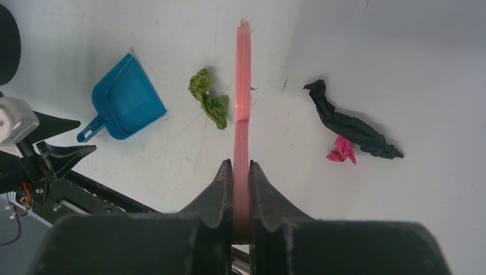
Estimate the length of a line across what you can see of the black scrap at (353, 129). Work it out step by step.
True span ≈ 13.2 cm
Opposite edges: (305, 86), (384, 157)
Apparent span = √((384 - 305)² + (157 - 86)²) = 106 px
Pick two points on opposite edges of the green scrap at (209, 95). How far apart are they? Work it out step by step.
True span ≈ 7.7 cm
Opposite edges: (194, 76), (226, 117)
Apparent span = √((226 - 194)² + (117 - 76)²) = 52 px
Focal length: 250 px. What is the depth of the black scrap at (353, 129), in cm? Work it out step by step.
Depth = focal length × true span / apparent span = 250 × 13.2 / 106 = 31.1 cm
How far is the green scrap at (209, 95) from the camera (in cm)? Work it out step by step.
Depth = focal length × true span / apparent span = 250 × 7.7 / 52 = 37.0 cm
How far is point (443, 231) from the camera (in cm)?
29.3
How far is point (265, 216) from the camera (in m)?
0.07
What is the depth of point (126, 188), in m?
0.47
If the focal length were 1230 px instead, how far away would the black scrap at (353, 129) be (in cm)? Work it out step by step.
Depth = focal length × true span / apparent span = 1230 × 13.2 / 106 = 153.2 cm
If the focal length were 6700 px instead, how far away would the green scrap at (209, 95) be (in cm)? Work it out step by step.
Depth = focal length × true span / apparent span = 6700 × 7.7 / 52 = 992.1 cm
